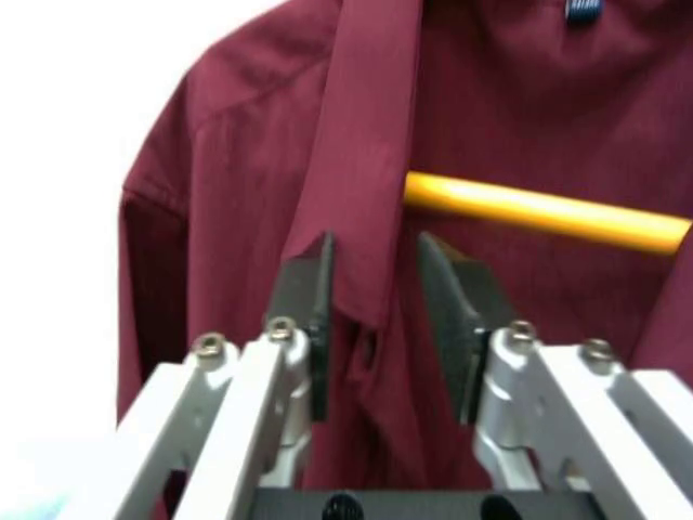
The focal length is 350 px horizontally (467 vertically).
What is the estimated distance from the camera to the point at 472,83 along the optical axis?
7.48 inches

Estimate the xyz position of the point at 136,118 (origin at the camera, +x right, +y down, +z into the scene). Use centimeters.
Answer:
(-30.3, -15.7, 50.9)

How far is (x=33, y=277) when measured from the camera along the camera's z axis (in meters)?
0.46

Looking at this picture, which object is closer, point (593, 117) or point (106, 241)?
point (593, 117)

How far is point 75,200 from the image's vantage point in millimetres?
480

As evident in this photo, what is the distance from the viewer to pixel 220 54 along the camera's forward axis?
8.09 inches

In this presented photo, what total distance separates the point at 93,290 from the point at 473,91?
551 millimetres

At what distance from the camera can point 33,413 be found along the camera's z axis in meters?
0.48

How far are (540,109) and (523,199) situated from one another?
0.149 feet

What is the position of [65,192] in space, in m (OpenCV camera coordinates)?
(-0.380, -0.071, 0.473)

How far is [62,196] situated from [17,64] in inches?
4.92

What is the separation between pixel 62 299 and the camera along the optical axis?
1.594ft

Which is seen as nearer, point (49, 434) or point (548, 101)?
point (548, 101)

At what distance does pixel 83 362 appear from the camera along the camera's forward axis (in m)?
0.51

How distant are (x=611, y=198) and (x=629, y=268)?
0.03m

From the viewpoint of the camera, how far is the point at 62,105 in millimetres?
461
